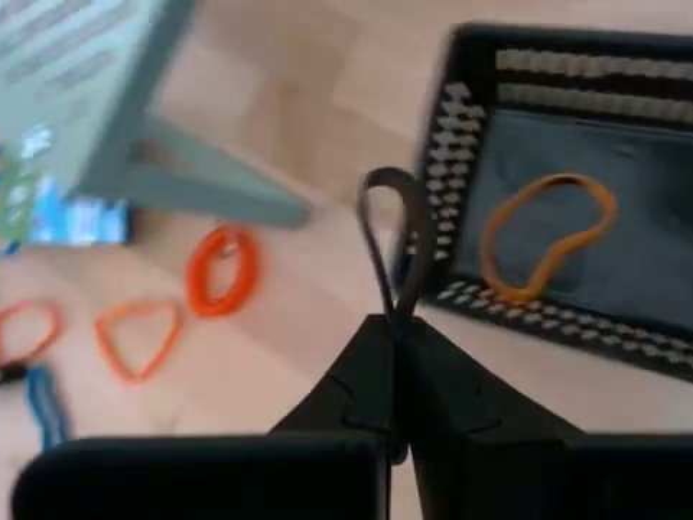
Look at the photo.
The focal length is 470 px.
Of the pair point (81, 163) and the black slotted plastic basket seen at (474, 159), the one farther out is the black slotted plastic basket seen at (474, 159).
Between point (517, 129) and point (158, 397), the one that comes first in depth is point (517, 129).
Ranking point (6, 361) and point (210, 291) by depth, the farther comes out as point (6, 361).
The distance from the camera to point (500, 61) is 7.6 inches.
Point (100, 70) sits 5.4 inches from the camera.
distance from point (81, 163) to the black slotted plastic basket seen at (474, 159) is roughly 6.5 inches
